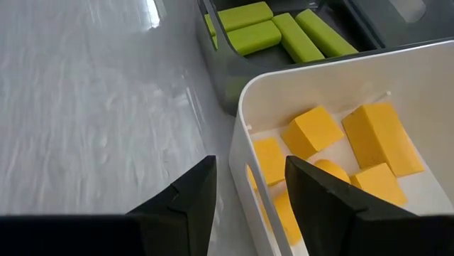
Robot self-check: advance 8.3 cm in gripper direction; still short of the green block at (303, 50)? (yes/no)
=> Yes.
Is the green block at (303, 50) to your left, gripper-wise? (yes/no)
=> No.
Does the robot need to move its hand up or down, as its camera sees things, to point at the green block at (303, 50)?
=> Up.
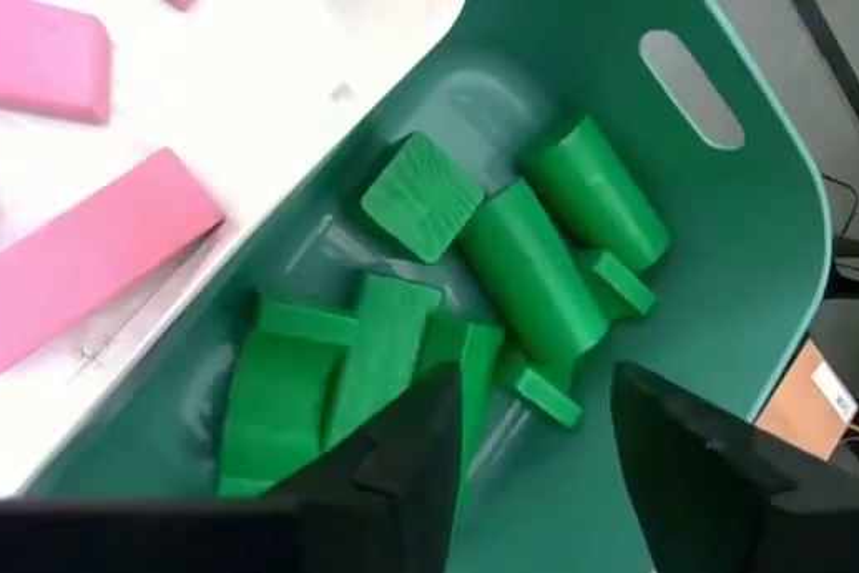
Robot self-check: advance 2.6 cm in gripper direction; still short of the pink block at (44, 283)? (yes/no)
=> Yes.
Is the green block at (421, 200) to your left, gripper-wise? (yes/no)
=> Yes.
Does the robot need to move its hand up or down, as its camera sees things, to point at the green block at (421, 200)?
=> Up.
